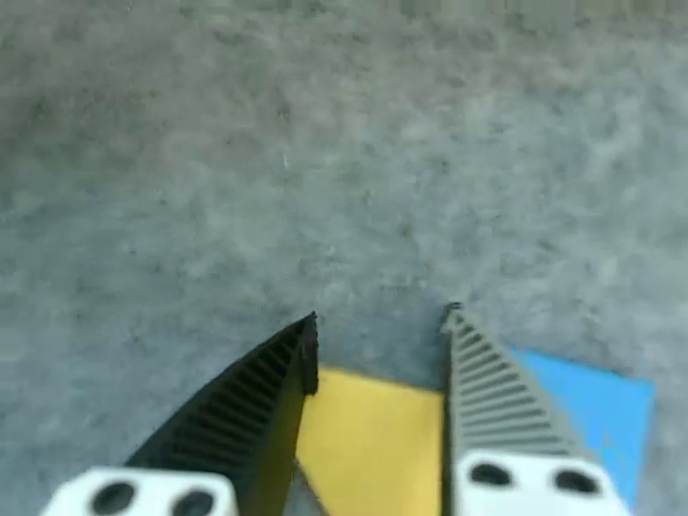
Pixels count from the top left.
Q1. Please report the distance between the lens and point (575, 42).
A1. 5.5 inches

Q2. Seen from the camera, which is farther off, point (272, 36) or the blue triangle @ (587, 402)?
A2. Point (272, 36)

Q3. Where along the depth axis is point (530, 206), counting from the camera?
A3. 5.2 inches

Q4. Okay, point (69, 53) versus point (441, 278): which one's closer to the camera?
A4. Point (441, 278)

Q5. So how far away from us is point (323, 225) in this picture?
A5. 5.3 inches

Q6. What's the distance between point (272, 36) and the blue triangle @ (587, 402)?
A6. 5.2 inches

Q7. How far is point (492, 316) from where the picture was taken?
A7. 5.0 inches

